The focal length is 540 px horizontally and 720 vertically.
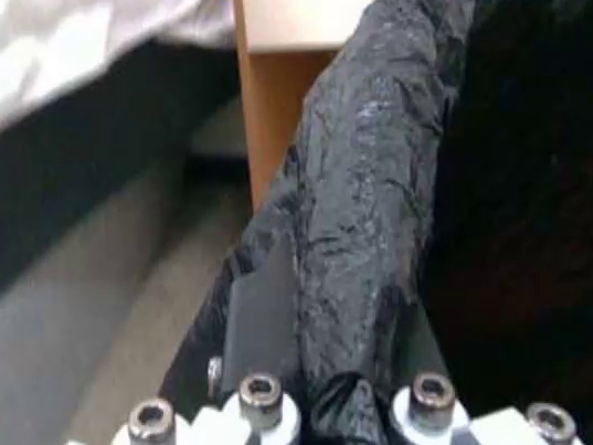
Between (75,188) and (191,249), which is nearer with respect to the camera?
(75,188)

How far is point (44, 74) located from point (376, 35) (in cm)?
36.9

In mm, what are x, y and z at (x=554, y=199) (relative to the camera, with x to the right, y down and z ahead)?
(96, -6, 205)

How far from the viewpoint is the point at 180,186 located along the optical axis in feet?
3.33

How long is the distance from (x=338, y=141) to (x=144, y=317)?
27.13 inches

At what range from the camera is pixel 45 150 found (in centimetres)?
48.1

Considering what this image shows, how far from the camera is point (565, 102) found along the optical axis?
0.617 feet

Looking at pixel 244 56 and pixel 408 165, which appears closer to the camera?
pixel 408 165

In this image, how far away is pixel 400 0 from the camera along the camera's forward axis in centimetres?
13.2

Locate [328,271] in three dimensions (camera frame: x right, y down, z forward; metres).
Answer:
(0.006, 0.007, 0.100)

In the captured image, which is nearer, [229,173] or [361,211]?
[361,211]

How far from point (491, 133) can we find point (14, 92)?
35.0 centimetres

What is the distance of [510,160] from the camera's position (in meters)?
0.19

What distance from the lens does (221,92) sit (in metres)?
0.80

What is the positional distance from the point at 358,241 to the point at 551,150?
0.419 feet

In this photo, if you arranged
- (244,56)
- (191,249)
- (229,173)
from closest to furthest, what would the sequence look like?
(244,56) < (191,249) < (229,173)

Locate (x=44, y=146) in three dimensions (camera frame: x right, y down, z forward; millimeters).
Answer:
(-228, -52, 477)

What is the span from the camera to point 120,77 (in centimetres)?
56.7

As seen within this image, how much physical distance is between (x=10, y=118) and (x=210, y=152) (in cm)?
70.7

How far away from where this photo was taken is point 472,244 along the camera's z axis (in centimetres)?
20.7

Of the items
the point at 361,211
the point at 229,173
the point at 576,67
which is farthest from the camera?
the point at 229,173

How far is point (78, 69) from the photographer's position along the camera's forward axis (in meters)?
0.45
